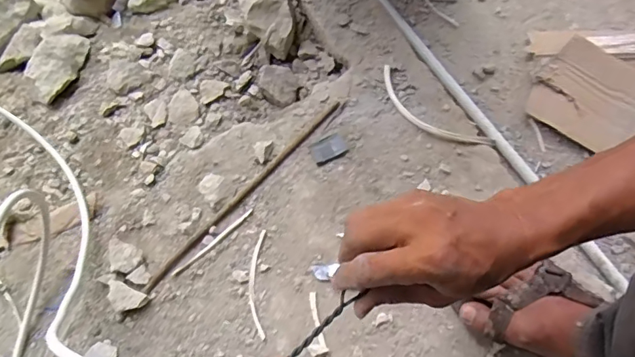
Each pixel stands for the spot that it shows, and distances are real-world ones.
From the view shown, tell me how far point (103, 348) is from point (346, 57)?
1.675 feet

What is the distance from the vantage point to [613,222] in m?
0.330

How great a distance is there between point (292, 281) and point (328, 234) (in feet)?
0.247

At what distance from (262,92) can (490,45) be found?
15.61 inches

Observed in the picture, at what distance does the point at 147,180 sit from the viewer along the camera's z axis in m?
0.616

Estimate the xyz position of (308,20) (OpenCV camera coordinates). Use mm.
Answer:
(-14, -255, 751)

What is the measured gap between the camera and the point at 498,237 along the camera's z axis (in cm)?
32.9

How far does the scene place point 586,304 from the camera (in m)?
0.513

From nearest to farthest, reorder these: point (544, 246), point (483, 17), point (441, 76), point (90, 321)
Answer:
point (544, 246) → point (90, 321) → point (441, 76) → point (483, 17)

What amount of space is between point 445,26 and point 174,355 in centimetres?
65.0

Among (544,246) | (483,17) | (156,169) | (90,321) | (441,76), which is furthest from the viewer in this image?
(483,17)

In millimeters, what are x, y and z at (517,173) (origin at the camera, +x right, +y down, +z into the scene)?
(291, -7, 675)

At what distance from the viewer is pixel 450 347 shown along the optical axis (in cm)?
57.1

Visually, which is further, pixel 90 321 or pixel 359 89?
pixel 359 89

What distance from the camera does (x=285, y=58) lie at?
0.738 m

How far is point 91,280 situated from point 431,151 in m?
0.473

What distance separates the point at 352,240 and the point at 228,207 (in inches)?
12.07

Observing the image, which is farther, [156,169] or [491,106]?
[491,106]

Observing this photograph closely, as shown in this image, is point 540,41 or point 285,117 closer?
point 285,117

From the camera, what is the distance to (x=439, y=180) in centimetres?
62.4

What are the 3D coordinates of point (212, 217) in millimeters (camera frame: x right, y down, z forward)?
(-136, 51, 605)

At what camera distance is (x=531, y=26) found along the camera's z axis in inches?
31.26

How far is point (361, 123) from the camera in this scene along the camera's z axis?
658 millimetres
